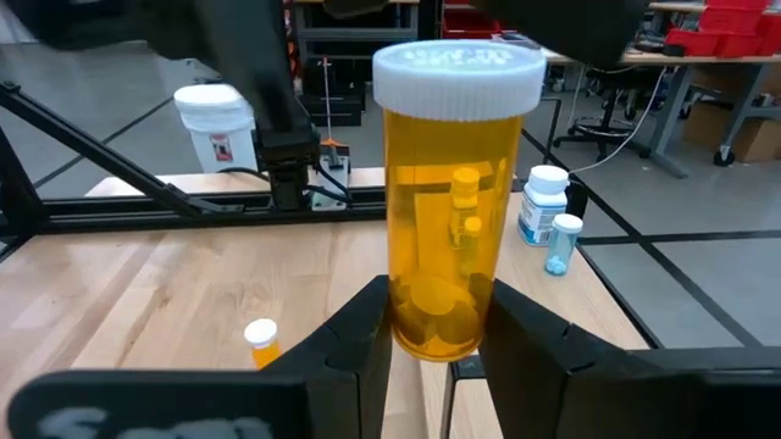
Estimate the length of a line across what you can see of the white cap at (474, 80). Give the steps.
Physical span ≈ 2.7 cm
Endpoints: (374, 80), (542, 80)
Span in the image = 542 − 374 = 168 px
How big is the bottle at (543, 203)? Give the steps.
Physical span ≈ 8.9 cm
Endpoints: (537, 244), (549, 166)
Span in the image = √((549 − 537)² + (244 − 166)²) = 79 px
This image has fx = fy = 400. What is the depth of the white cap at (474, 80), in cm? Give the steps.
Depth = focal length × physical span / span in the image = 400 × 2.7 / 168 = 6.4 cm
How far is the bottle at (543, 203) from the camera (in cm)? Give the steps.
Depth = focal length × physical span / span in the image = 400 × 8.9 / 79 = 45.1 cm
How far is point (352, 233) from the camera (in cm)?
55.7
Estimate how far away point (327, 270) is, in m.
0.489
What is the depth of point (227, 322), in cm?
41.4
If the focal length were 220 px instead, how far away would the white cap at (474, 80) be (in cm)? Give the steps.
Depth = focal length × physical span / span in the image = 220 × 2.7 / 168 = 3.5 cm
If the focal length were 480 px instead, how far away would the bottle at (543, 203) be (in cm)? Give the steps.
Depth = focal length × physical span / span in the image = 480 × 8.9 / 79 = 54.1 cm
